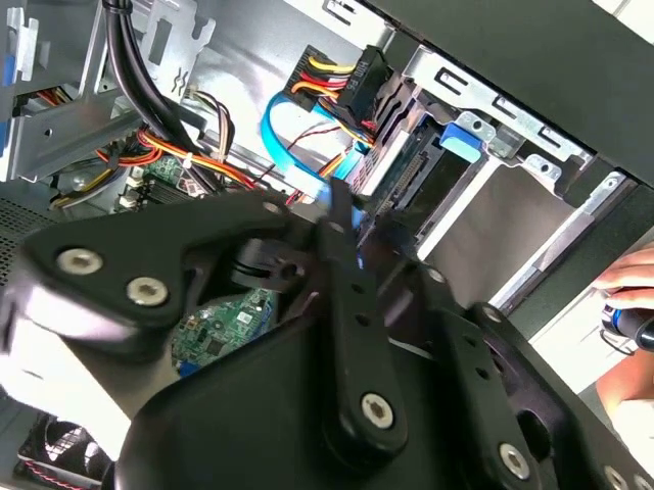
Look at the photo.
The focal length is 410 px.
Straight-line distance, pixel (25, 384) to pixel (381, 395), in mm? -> roughly 65 millimetres
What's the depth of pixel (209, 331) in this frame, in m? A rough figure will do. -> roughly 0.41 metres
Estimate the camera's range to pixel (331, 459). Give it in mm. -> roughly 62 millimetres
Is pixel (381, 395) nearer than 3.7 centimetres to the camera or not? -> no
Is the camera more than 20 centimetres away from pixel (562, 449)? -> no
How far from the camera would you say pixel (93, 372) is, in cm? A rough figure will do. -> roughly 6 centimetres
